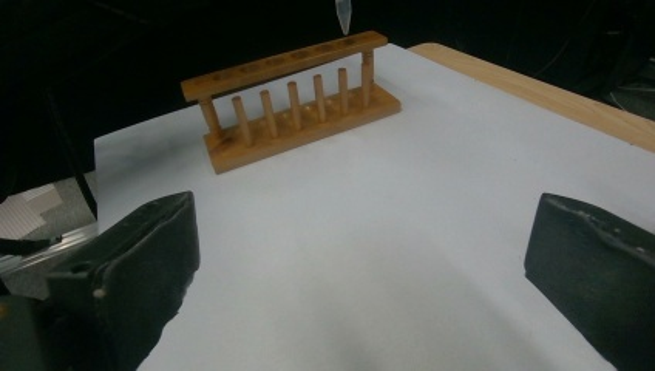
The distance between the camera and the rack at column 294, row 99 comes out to 36.8cm.
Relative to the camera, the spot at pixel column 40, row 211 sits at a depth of 133.5cm.
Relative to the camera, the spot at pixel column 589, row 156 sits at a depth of 33.2cm.
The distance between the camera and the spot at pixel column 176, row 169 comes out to 38.7cm.
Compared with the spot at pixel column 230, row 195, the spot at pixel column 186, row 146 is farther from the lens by 8.1cm.
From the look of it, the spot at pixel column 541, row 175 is 32.0cm from the camera.
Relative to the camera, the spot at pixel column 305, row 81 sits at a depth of 52.3cm.
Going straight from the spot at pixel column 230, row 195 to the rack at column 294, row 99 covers 12.4cm.
